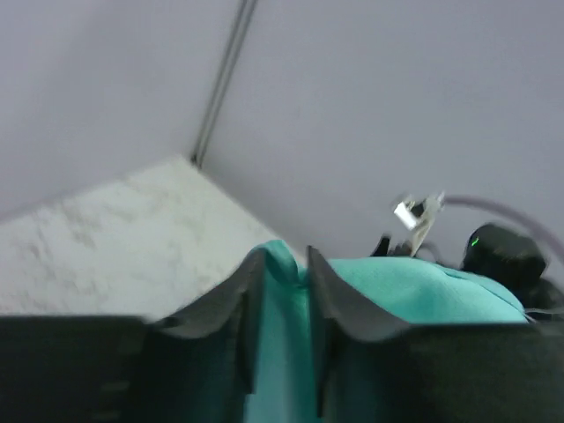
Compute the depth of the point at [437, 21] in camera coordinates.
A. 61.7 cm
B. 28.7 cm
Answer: A
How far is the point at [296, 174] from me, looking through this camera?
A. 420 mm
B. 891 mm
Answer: B
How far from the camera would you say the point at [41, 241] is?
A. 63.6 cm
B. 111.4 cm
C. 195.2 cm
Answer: A
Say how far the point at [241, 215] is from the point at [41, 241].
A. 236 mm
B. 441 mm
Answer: B
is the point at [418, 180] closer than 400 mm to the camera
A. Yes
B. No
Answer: B
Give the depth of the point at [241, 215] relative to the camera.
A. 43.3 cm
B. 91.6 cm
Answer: B
